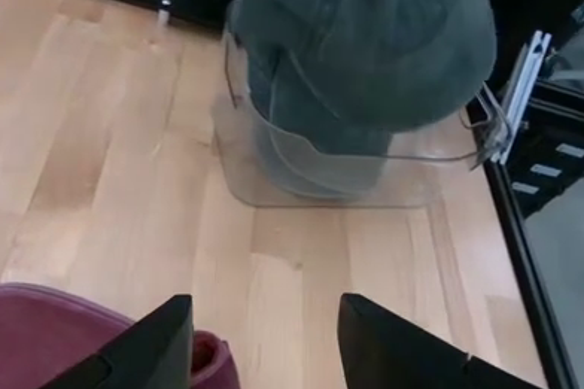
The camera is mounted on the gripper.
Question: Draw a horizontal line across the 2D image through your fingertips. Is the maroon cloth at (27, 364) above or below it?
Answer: Below

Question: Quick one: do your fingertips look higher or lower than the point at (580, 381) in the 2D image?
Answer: Higher

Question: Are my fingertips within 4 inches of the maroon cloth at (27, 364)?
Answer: No

